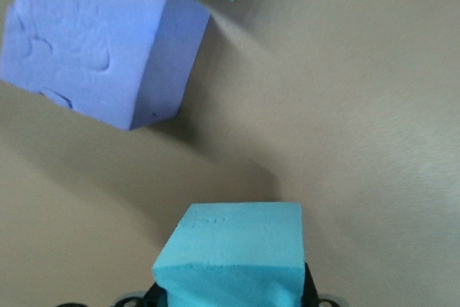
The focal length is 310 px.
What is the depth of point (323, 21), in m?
0.163
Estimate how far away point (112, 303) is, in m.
0.228
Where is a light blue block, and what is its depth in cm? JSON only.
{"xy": [229, 269], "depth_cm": 11.9}
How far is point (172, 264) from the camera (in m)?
0.121
